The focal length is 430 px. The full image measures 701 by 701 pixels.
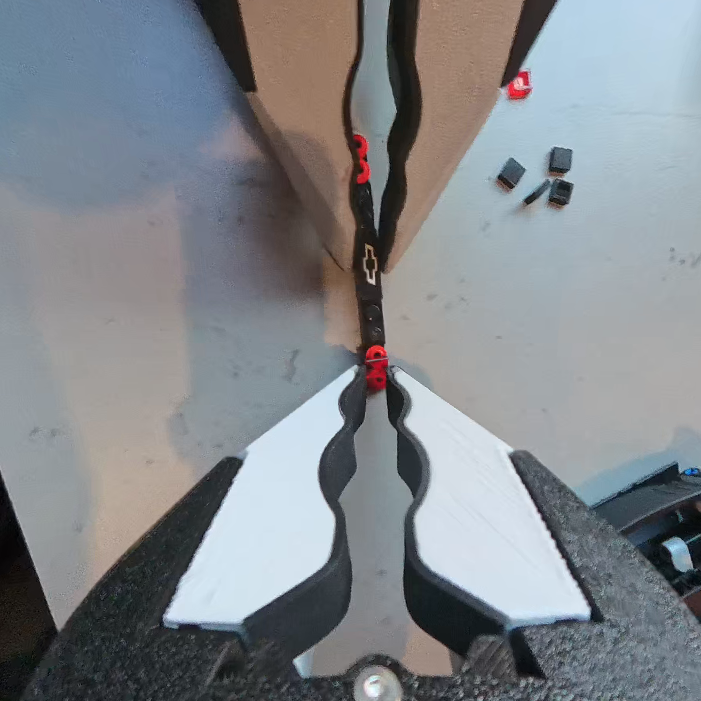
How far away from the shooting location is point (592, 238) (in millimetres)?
178

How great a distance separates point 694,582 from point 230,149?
219 mm

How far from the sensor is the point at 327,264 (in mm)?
166

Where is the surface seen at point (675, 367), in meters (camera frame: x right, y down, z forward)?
(0.144, 0.008, 0.181)

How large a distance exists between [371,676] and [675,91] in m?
0.235

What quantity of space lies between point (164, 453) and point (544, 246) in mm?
167

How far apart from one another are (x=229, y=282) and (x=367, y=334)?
52mm

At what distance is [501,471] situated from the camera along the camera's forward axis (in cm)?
8.6

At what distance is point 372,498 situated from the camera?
0.166 m

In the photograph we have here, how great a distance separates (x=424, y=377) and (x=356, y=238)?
2.35 inches

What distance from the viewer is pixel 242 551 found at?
7.0 centimetres

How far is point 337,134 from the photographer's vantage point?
0.119m

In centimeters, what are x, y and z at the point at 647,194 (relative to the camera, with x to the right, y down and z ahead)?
(12.3, -6.3, 18.1)

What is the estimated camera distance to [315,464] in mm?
91

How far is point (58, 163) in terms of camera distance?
0.158m

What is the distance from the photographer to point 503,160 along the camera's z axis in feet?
0.573

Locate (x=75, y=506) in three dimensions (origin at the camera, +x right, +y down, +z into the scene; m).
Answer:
(-0.098, 0.057, 0.154)
